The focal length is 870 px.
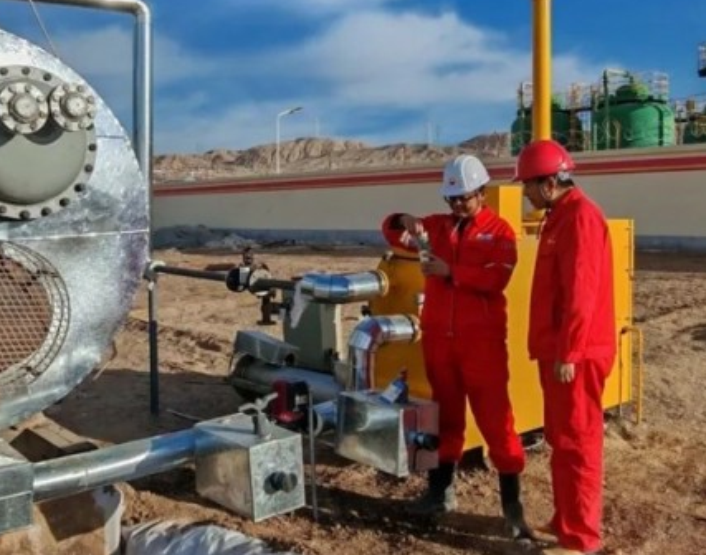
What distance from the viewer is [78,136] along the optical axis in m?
2.76

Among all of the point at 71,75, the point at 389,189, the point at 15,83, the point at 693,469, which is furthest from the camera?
the point at 389,189

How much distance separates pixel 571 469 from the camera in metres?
3.39

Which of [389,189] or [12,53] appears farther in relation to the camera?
[389,189]

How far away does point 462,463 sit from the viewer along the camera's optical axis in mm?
4517

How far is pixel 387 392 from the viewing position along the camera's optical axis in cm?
346

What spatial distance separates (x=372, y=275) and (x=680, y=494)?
69.2 inches

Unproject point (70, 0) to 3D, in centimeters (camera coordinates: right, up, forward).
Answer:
(-129, 126, 382)

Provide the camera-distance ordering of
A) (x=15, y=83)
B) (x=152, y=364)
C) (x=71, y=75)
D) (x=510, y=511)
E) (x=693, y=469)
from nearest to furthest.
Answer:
(x=15, y=83) < (x=71, y=75) < (x=510, y=511) < (x=693, y=469) < (x=152, y=364)

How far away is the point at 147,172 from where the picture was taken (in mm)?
3598

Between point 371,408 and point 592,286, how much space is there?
37.4 inches

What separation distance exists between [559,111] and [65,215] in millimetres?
20906

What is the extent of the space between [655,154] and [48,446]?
1413 cm

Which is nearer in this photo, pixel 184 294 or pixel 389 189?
pixel 184 294

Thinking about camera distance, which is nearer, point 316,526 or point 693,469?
point 316,526

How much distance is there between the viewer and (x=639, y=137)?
20.7 meters

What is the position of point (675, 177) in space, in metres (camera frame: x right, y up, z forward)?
(5.63, 1.76, 15.46)

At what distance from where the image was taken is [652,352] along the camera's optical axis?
7805 mm

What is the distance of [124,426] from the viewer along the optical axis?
17.7ft

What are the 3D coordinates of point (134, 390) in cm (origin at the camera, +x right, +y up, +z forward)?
(-160, -83, 630)

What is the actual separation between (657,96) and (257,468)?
20920 mm

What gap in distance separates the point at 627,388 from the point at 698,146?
37.0 ft

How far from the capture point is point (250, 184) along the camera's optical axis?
21.9 metres
